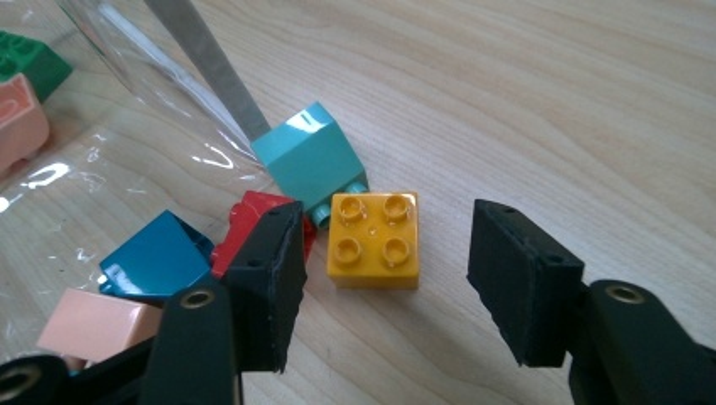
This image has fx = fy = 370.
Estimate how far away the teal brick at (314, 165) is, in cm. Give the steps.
Real span ≈ 3.1 cm
Edges: (281, 190), (348, 142)
Span in pixels = √((348 - 281)² + (190 - 142)²) = 82 px
Depth = focal length · real span / span in pixels = 370 · 3.1 / 82 = 14.0 cm
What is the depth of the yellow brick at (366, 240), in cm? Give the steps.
Real span ≈ 3.1 cm
Edges: (328, 240), (417, 240)
Span in pixels = 417 - 328 = 89 px
Depth = focal length · real span / span in pixels = 370 · 3.1 / 89 = 12.9 cm
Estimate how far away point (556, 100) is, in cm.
16.5
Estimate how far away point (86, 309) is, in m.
0.12
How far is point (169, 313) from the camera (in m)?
0.06
